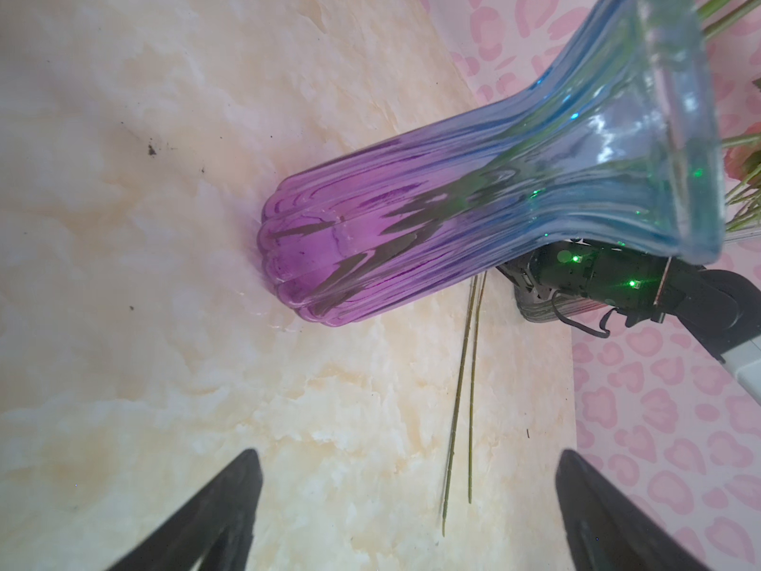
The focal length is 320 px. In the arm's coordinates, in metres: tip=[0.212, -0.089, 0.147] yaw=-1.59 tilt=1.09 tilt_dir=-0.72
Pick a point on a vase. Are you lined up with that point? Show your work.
Vase: pixel (590, 157)
Going straight down, the gripper lands at: (207, 430)
Gap right in the image ≈ 0.019 m
Gap up in the image ≈ 0.084 m
Image right, in the arm's axes = (cos(yaw), sin(yaw)) = (cos(-1.59), sin(-1.59)) = (-0.019, -1.000)
Image up, in the arm's axes = (-sin(yaw), cos(yaw)) = (1.000, -0.019)
Move = gap right × image right + gap up × image up = 0.019 × (-0.019, -1.000) + 0.084 × (1.000, -0.019) = (0.084, -0.021) m
New position = tip + move = (0.212, -0.089) + (0.084, -0.021) = (0.296, -0.110) m
Distance to move = √(0.084² + (-0.021)²) = 0.087 m
Lined up (within 0.02 m)? 0.087 ≥ 0.02, so no
